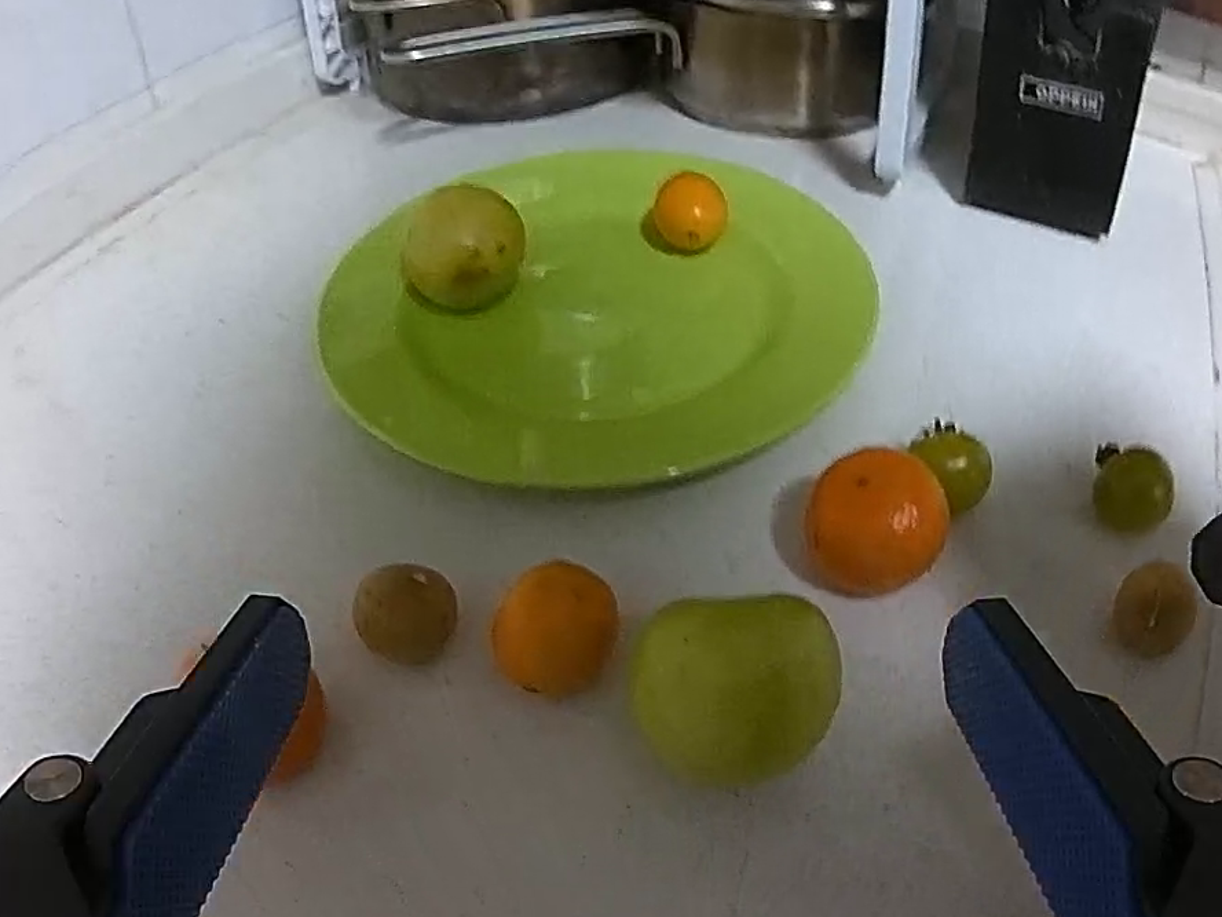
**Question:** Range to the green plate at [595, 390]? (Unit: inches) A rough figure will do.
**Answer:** 12 inches.

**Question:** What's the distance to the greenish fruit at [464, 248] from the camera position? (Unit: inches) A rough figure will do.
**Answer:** 12 inches.

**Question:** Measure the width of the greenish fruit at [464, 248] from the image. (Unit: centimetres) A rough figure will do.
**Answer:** 5 centimetres.

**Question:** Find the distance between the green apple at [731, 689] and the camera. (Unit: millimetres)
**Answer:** 171 millimetres.

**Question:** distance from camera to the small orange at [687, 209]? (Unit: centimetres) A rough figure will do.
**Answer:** 35 centimetres.

